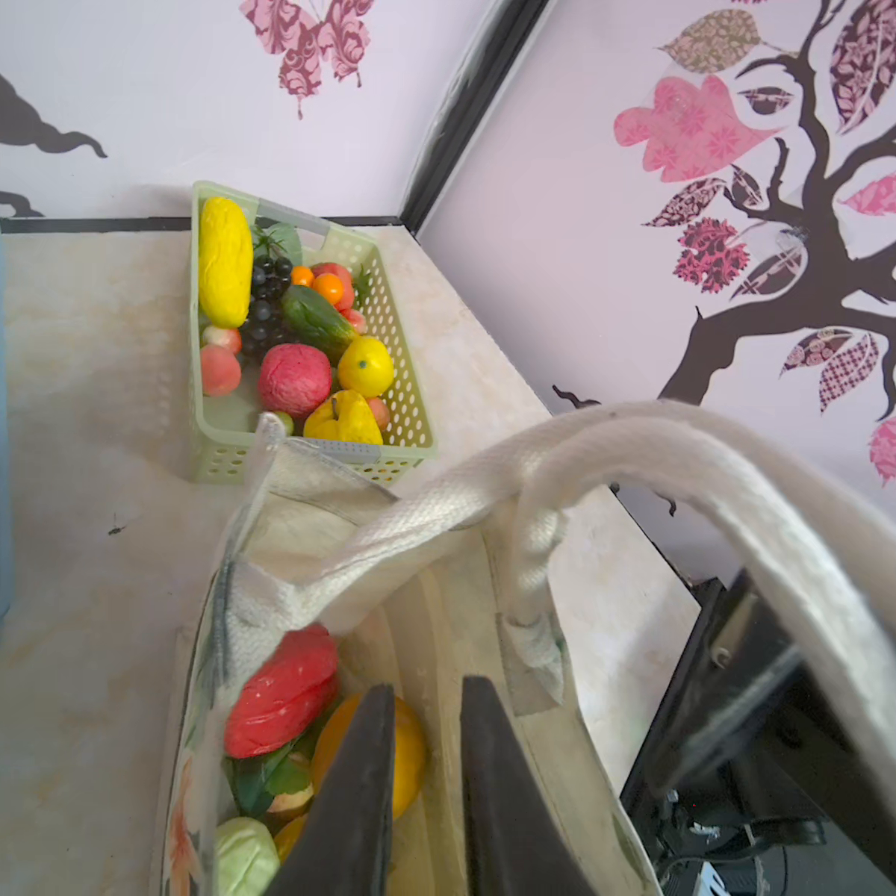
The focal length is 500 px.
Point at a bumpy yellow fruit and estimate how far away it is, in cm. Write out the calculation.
Pixel: (225, 237)
Edge pixels: (225, 198), (225, 328)
Span in pixels = 328 - 198 = 130 px
Real span ≈ 11.8 cm
Distance from the camera = focal length * real span / span in pixels = 500 * 11.8 / 130 = 45.4 cm
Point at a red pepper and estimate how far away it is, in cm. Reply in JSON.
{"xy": [290, 692], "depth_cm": 29.2}
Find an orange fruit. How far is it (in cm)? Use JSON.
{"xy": [409, 770], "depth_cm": 25.4}
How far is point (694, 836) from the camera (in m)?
0.453
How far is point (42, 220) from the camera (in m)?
0.494
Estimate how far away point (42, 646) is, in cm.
30.9
